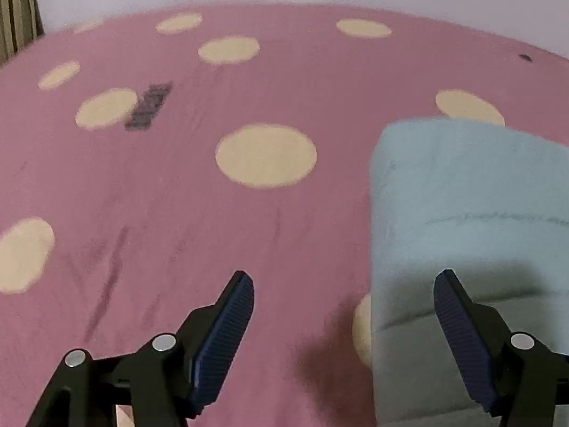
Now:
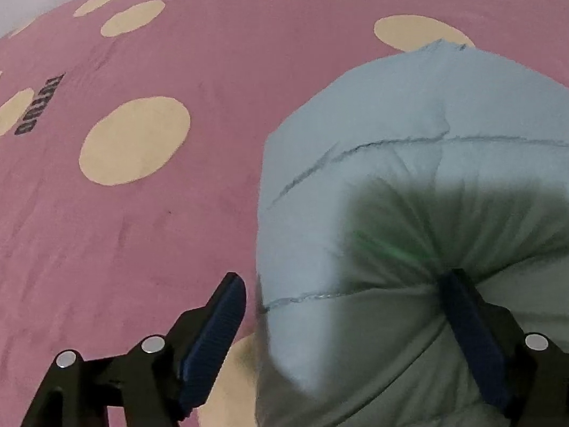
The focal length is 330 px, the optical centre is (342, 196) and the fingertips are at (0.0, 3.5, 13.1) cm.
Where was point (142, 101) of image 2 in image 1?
[266, 126]
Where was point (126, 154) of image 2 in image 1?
[262, 167]
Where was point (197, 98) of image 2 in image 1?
[317, 133]
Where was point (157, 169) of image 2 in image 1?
[295, 181]
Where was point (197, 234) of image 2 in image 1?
[328, 242]
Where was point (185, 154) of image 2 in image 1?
[317, 174]
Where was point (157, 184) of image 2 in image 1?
[296, 194]
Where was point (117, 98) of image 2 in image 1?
[240, 119]
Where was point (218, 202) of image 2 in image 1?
[346, 217]
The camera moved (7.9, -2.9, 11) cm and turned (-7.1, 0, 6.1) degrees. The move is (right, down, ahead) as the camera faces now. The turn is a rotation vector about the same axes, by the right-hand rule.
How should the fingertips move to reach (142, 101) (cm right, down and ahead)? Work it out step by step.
Match in image 1: (266, 126)
Lens distortion: too large to triangulate
Depth ≈ 24.1 cm
Right of the camera ≈ -17.5 cm
Down from the camera ≈ -8.3 cm
Offset = (right, down, depth) − fingertips = (-17.5, -8.3, 24.1) − (0.0, 3.5, 13.1) = (-17.5, -11.8, 11.0) cm
Between the fingers? no
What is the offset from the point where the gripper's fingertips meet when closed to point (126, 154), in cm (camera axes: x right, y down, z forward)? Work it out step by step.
Match in image 1: (262, 167)
Lens distortion: too large to triangulate
Depth ≈ 20.6 cm
Right of the camera ≈ -16.2 cm
Down from the camera ≈ -3.1 cm
Offset = (right, down, depth) − fingertips = (-16.2, -3.1, 20.6) − (0.0, 3.5, 13.1) = (-16.2, -6.6, 7.5) cm
Between the fingers? no
